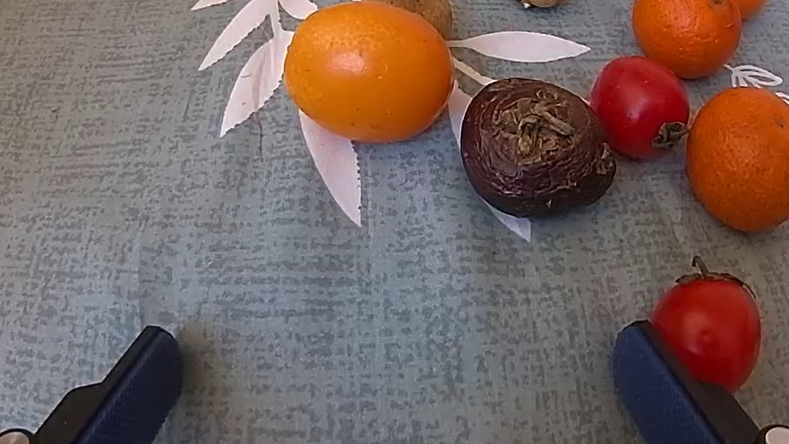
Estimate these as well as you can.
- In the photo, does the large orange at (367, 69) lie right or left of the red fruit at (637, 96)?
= left
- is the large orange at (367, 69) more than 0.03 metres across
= Yep.
